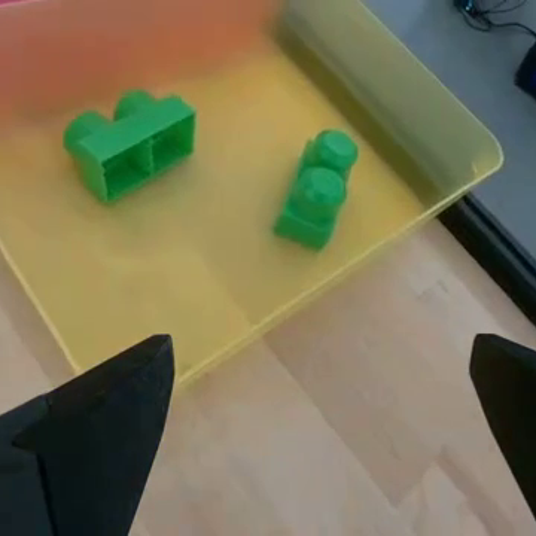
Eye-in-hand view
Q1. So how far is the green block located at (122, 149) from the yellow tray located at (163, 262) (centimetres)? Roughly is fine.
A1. 6 cm

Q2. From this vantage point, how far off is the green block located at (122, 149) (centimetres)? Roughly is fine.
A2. 23 cm

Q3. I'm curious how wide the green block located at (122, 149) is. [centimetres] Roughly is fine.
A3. 4 cm

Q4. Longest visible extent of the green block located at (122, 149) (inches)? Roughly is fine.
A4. 3 in

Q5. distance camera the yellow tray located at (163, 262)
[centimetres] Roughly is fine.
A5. 25 cm

